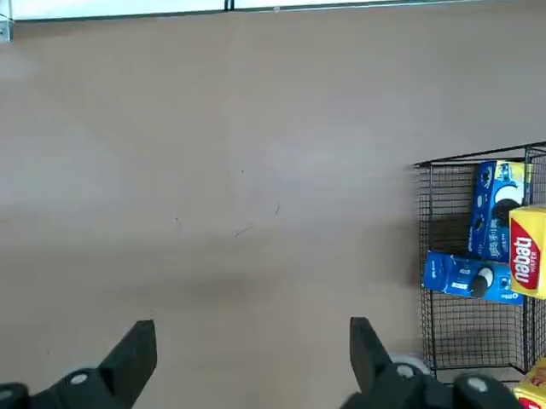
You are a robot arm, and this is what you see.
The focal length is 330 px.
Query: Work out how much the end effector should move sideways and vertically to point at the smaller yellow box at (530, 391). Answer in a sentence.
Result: Slide 29.1 centimeters to the right and 17.4 centimeters down.
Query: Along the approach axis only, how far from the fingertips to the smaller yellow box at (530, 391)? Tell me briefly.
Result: Around 19.2 centimeters to go.
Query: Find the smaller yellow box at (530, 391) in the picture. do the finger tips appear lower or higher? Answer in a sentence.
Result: In the picture, the finger tips appear higher than the smaller yellow box at (530, 391).
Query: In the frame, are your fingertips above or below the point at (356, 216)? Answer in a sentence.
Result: The fingertips appear below the point at (356, 216) in the frame.
